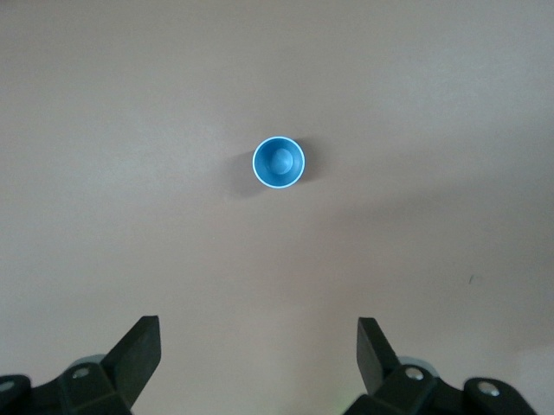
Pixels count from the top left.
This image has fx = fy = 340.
1. Say whether point (x=62, y=306) is located less than 140 cm from the camera that shot this. Return JSON.
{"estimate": true}
2. How much distance separates the camera from point (x=513, y=233) in centimeters? Return JSON.
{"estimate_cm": 62.6}
3. Let me know the depth of point (x=469, y=178). Answer in centimeters. Return JSON.
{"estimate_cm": 61.0}
4. Judging from the image, how far is point (x=302, y=117) from point (x=469, y=178) in centimeters? Return JSON.
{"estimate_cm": 32.6}
5. Say the depth of point (x=470, y=309). Answer in centimeters. Return JSON.
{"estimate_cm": 65.2}
